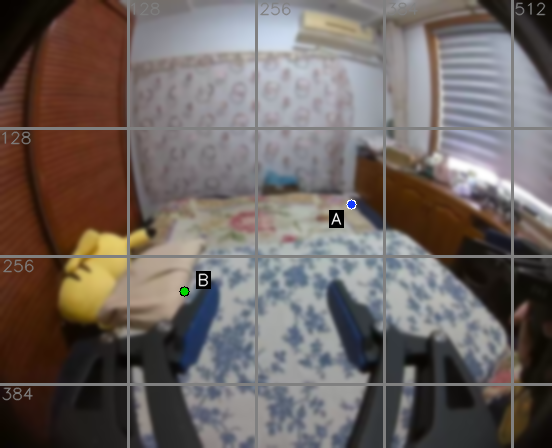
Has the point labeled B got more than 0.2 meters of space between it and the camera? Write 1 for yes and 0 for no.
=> 1
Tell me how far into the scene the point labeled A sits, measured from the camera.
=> 1.48 meters
